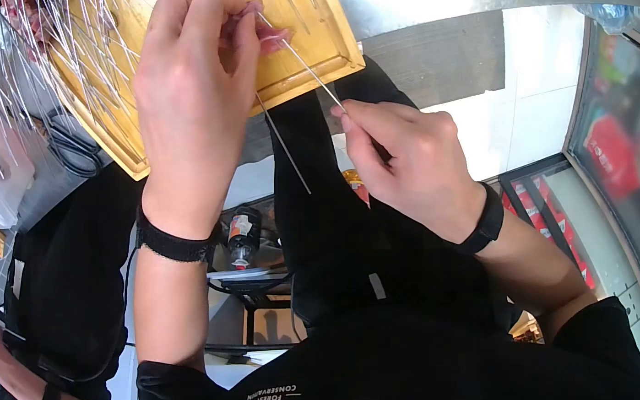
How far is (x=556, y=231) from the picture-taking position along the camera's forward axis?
1.188m

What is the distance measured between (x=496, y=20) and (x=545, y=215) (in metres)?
1.148

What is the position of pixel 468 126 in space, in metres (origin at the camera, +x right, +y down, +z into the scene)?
(0.723, -0.348, 1.200)

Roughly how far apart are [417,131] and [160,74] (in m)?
0.147

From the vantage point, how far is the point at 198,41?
106mm

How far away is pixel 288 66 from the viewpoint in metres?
0.198

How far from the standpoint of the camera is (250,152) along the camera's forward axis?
1213mm

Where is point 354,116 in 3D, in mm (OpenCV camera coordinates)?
(24, -59, 192)

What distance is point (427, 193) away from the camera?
185mm

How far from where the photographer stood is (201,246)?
0.181 meters

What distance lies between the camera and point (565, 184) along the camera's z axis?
51.05 inches

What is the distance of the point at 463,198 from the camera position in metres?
0.195

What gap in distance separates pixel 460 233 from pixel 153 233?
9.18 inches

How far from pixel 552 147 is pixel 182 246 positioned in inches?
76.83

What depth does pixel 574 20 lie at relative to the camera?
26.97 inches

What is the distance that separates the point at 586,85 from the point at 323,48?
162.4cm

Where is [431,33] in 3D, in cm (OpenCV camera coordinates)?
(40.9, -61.4, 85.1)
